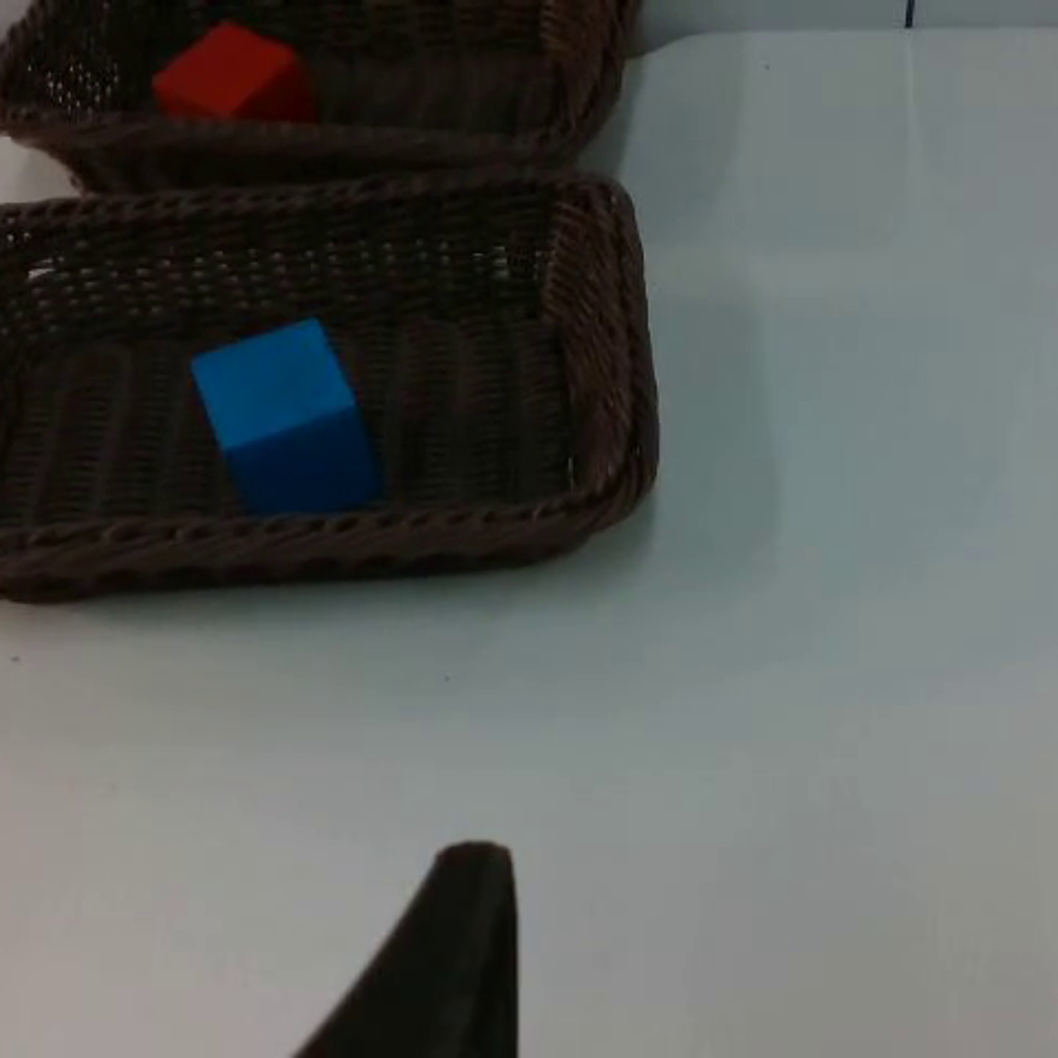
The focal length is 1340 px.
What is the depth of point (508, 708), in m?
0.463
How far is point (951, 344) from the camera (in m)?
0.560
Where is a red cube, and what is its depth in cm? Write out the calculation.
Position in the image: (234, 73)
Endpoints: (164, 69), (305, 74)
Apparent size = √((305 - 164)² + (74 - 69)²) = 141 px
Real size ≈ 6.3 cm
Distance = focal length · real size / apparent size = 1340 · 6.3 / 141 = 59.9 cm
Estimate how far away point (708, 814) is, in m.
0.431
